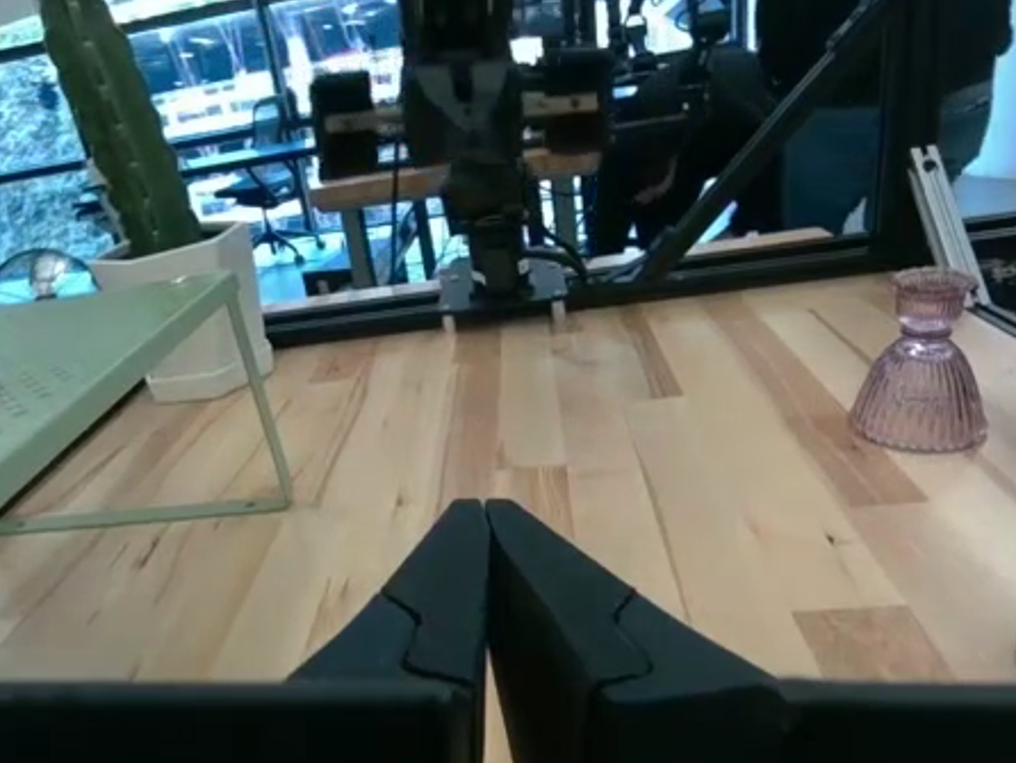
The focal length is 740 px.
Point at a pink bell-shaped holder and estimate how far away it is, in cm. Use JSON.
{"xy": [919, 413], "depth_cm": 41.6}
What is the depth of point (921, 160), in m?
0.63
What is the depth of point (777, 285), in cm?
70.6
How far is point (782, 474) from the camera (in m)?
0.42
